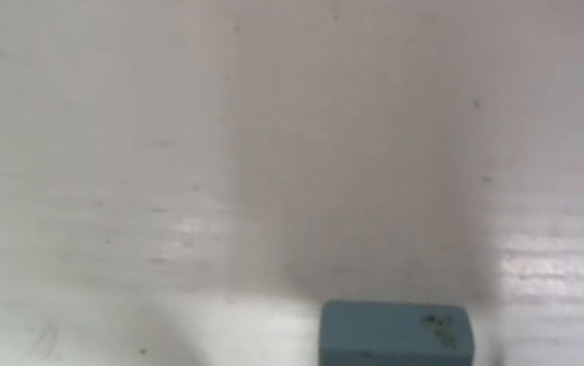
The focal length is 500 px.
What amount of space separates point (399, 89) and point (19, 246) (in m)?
0.066

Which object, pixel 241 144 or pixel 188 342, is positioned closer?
pixel 241 144

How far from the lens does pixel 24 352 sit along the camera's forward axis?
0.335 ft

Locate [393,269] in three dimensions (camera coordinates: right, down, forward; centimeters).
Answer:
(1.7, 1.3, 8.3)

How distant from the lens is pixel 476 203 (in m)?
0.075

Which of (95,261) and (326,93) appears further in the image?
(95,261)

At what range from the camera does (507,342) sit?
0.286ft

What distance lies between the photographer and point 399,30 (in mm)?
63

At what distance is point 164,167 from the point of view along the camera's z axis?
79 millimetres

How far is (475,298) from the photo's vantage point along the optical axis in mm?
83

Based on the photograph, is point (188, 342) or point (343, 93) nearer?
point (343, 93)

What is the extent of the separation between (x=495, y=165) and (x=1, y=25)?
0.070 meters

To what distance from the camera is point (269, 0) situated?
64mm

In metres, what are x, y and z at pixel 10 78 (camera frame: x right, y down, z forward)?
(-0.038, -0.014, 0.075)

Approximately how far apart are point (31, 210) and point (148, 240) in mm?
18

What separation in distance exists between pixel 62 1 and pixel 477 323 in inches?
3.09

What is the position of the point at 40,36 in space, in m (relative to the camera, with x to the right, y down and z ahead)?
(-0.033, -0.019, 0.071)

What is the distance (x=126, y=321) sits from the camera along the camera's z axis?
9.6cm

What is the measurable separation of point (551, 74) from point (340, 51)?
1.14 inches

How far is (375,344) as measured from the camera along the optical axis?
0.080 metres

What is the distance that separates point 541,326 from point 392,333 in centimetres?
2.8
